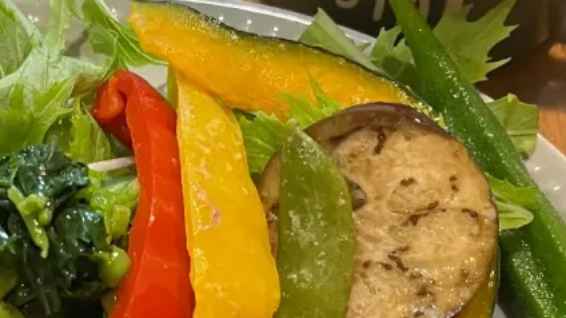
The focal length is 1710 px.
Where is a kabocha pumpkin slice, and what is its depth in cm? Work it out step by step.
Pixel: (251, 62)
Endpoints: (131, 24), (407, 99)
Apparent span = √((407 − 131)² + (99 − 24)²) = 286 px
Actual span ≈ 6.4 cm
Distance = focal length × actual span / apparent span = 1710 × 6.4 / 286 = 38.3 cm
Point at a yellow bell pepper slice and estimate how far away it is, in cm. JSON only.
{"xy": [220, 238], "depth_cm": 34.3}
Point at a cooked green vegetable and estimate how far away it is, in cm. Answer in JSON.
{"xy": [535, 249], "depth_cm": 35.8}
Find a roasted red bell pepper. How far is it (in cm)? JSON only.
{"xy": [150, 250], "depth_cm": 34.1}
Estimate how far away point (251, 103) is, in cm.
37.7
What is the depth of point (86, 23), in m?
0.390
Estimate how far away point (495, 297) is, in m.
0.354
